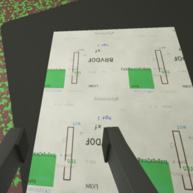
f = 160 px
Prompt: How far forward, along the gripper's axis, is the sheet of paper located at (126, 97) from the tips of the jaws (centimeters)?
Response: About 9.5 cm

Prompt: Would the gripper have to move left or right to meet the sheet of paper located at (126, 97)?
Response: Right

